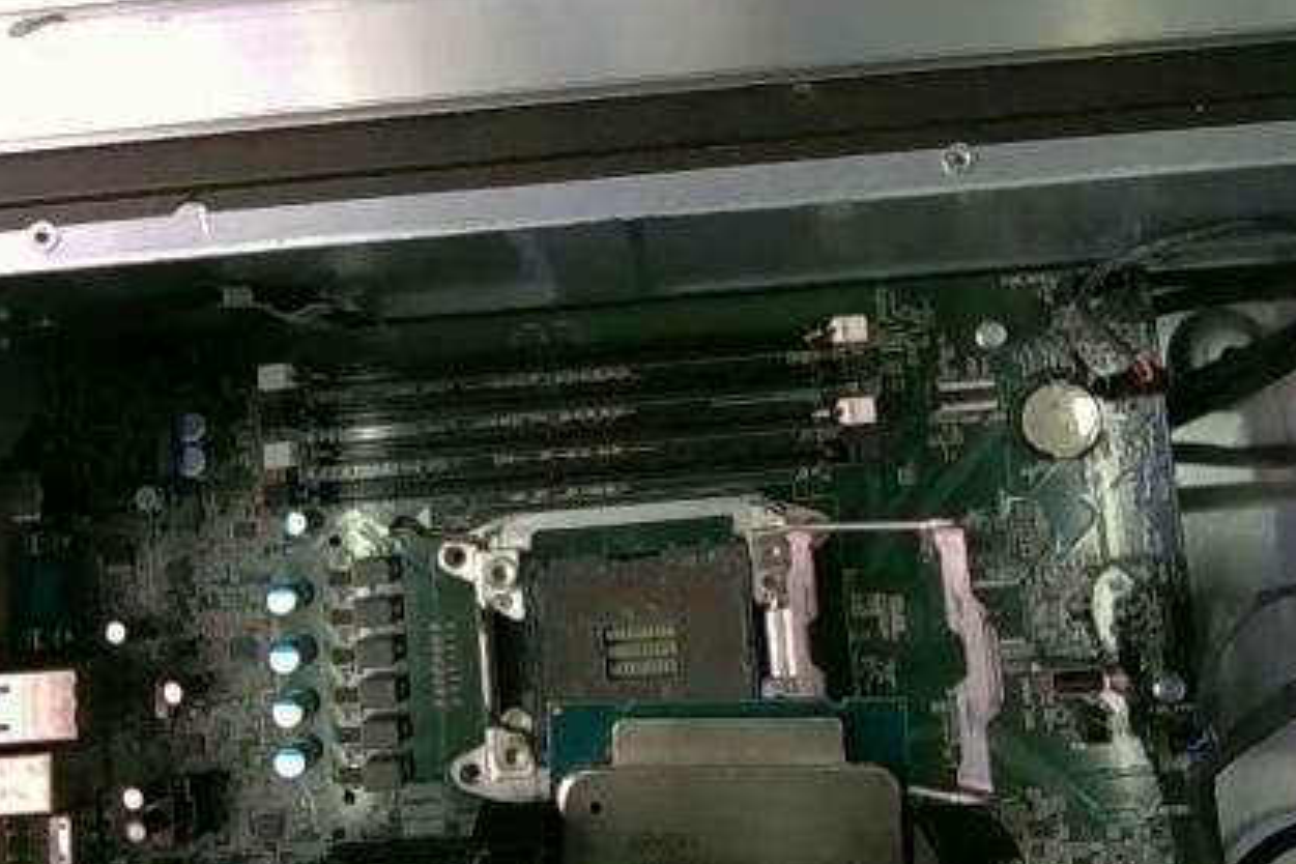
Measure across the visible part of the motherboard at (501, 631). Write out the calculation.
Actual size ≈ 30.3 cm
Edges: (10, 635), (1185, 627)
Size in the image = √((1185 - 10)² + (635 - 627)²) = 1175 px
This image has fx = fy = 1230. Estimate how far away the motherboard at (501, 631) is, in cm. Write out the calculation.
Depth = focal length · actual size / size in the image = 1230 · 30.3 / 1175 = 31.7 cm
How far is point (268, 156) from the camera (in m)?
0.184
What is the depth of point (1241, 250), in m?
0.327
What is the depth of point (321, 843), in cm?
31.7
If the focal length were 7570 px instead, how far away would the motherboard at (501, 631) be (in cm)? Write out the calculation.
Depth = focal length · actual size / size in the image = 7570 · 30.3 / 1175 = 195.2 cm
